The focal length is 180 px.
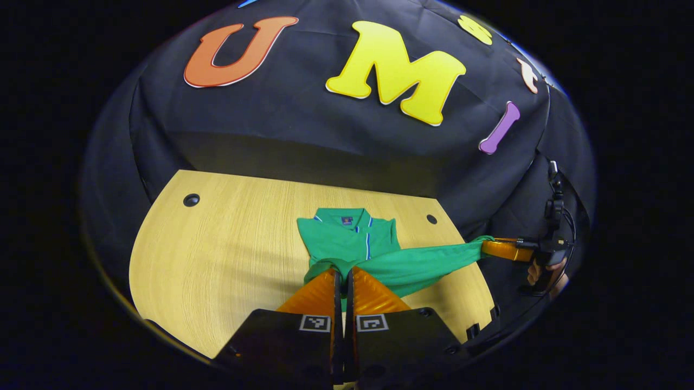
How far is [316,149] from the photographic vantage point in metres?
0.471

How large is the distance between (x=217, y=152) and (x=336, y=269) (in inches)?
20.74

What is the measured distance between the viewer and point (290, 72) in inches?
11.49

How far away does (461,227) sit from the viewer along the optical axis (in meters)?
0.843

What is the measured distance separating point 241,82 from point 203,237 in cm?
47.2

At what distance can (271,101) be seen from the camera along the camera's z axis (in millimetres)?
341

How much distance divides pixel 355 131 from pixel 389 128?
98 millimetres

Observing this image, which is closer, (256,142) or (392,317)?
(392,317)

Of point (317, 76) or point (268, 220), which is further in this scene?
point (268, 220)

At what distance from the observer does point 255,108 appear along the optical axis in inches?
13.59

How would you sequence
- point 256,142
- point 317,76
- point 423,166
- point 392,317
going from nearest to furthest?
point 392,317, point 317,76, point 256,142, point 423,166

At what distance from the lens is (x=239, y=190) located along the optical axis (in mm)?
484

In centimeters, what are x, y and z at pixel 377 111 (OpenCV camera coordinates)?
(8.4, -26.7, 40.7)

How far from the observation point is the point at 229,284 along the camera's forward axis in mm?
288

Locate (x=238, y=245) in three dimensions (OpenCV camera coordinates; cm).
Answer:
(-28.3, 14.0, 37.6)

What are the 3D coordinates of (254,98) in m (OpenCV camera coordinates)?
(-0.233, -0.287, 0.323)

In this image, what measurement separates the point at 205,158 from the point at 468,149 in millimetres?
920

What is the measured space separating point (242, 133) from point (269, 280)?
0.441 m

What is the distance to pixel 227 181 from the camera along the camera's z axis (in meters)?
0.486

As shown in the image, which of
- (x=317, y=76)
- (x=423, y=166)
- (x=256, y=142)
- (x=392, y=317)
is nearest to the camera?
(x=392, y=317)

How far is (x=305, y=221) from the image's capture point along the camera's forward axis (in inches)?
18.75

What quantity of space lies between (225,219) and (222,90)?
41.0 centimetres
